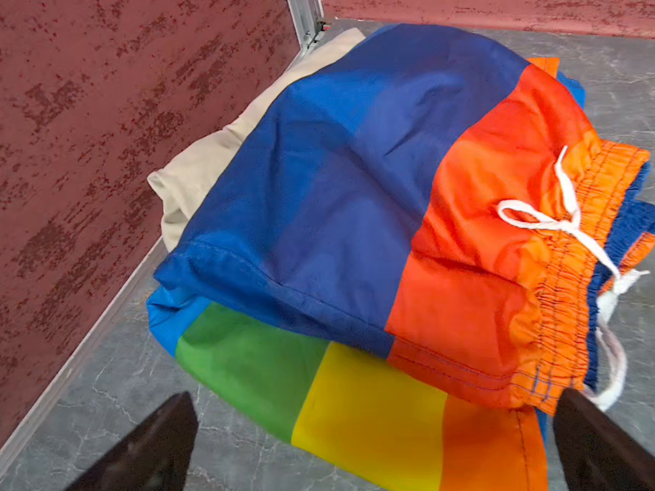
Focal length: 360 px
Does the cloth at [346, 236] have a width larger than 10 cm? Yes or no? yes
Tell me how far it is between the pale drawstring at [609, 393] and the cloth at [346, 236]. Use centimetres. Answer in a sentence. Measured point to point, the pale drawstring at [609, 393] and the cloth at [346, 236] are 15.1 cm apart.
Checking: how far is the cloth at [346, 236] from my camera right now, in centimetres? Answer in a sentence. From the lens, the cloth at [346, 236] is about 18.9 cm away.
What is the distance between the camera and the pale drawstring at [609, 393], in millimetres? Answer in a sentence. Measured from the camera, the pale drawstring at [609, 393] is 181 mm away.
